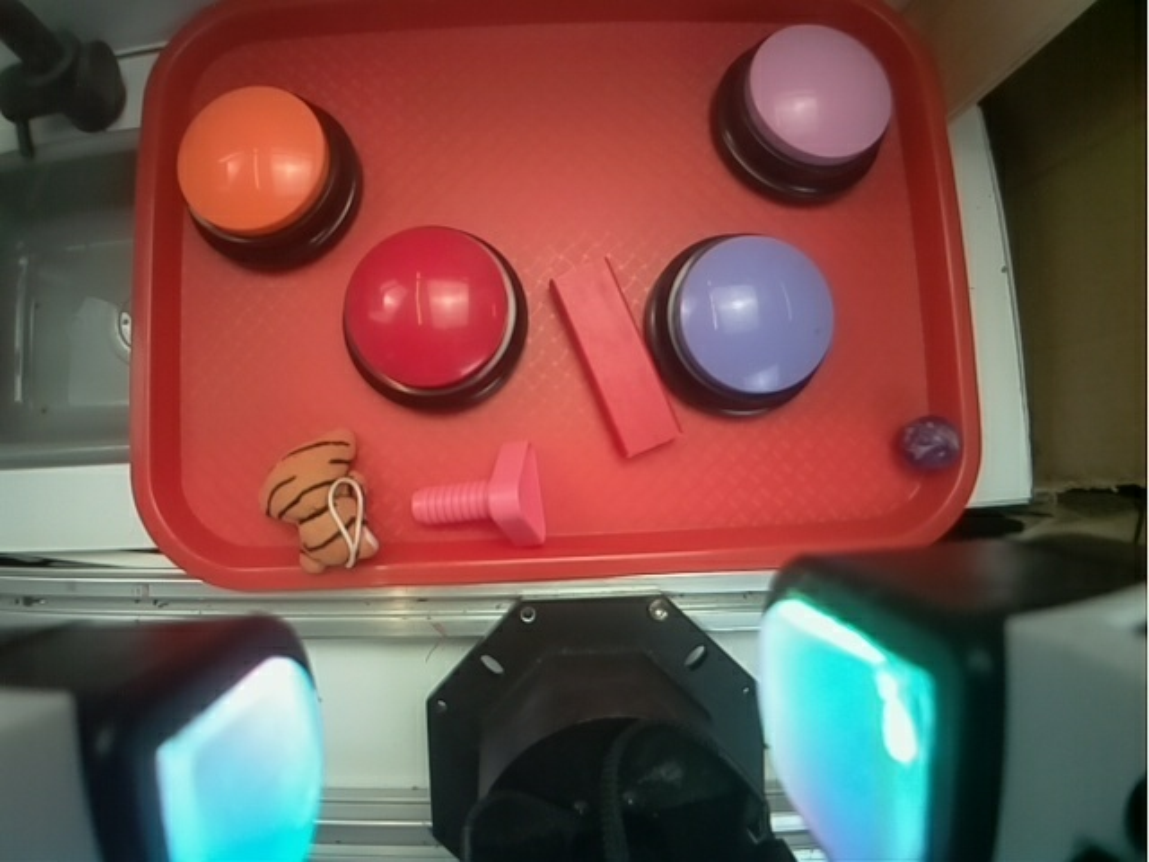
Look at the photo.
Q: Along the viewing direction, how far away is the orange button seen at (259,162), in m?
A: I'd estimate 0.25m.
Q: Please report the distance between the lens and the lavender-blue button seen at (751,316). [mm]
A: Maybe 259mm.
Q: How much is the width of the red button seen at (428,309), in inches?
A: Probably around 3in.
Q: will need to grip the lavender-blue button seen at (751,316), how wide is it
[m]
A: Best guess: 0.08m.
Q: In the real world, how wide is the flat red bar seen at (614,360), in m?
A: My estimate is 0.03m.
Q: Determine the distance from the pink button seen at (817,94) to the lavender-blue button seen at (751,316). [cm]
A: My estimate is 11cm.
